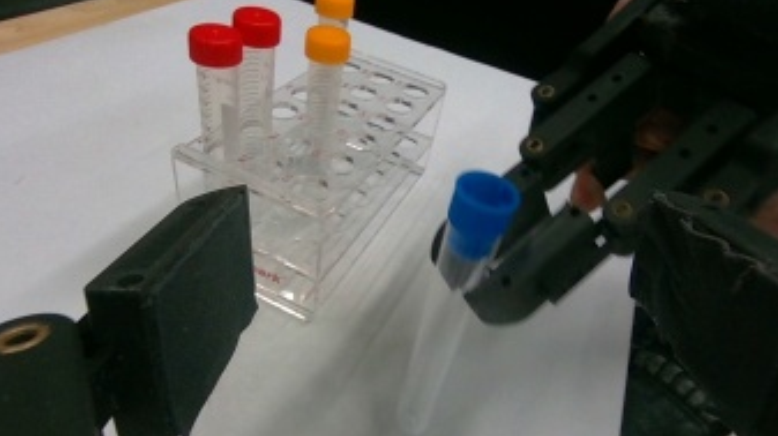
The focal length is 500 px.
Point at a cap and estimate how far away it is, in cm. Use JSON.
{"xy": [215, 42], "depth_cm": 19.5}
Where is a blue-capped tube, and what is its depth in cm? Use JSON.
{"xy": [483, 206], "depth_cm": 12.3}
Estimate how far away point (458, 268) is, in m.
0.14
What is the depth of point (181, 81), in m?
0.41
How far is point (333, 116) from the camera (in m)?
0.26
